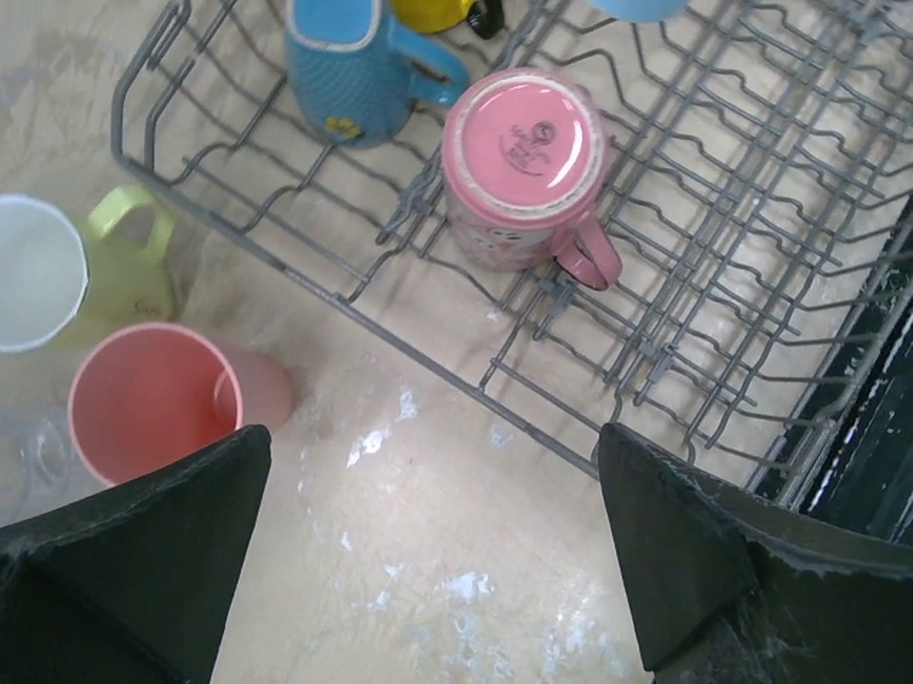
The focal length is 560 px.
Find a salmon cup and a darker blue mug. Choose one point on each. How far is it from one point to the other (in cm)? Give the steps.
Salmon cup: at (150, 401), depth: about 32.5 cm
Darker blue mug: at (350, 73), depth: about 31.2 cm
Offset across the image: about 22.3 cm
Depth offset = 32.5 - 31.2 = 1.3 cm
Total distance = sqrt(offset across the image^2 + depth offset^2) = sqrt(22.3^2 + 1.3^2) = 22.3 cm
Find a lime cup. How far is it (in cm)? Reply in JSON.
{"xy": [100, 262], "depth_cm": 30.0}
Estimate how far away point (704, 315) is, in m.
0.397
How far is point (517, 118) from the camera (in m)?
0.282
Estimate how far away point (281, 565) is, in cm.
39.3
